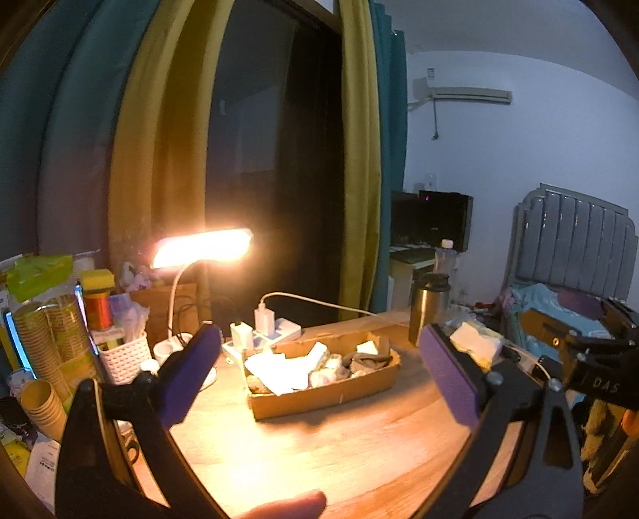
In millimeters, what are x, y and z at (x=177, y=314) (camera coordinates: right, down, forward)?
(-281, 113, 423)

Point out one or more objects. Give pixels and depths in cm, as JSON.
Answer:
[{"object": "shallow cardboard box", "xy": [324, 393], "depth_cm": 33.5}, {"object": "white power strip", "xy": [278, 333], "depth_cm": 55.0}, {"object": "wooden desk", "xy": [320, 447], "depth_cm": 27.6}, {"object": "dark dotted glove", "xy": [366, 361], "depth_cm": 42.1}]

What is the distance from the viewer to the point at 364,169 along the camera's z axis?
1.001 metres

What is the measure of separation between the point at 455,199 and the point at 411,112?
1005 millimetres

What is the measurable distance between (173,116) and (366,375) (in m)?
0.701

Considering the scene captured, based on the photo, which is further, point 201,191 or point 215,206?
point 215,206

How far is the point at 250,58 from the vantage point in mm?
845

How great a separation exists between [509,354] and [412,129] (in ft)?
7.097

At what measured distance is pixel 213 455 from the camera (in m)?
0.237

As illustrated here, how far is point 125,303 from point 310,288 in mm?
898

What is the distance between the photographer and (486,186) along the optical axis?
165.7 centimetres

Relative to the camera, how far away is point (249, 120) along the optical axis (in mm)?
901

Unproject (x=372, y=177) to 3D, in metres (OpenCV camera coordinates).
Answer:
(0.250, -0.371, 1.063)

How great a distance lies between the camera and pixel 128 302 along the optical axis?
31.9 centimetres

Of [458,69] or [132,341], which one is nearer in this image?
[132,341]

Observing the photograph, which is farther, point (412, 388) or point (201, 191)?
point (201, 191)

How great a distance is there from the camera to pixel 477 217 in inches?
68.90

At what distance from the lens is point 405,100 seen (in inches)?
56.35
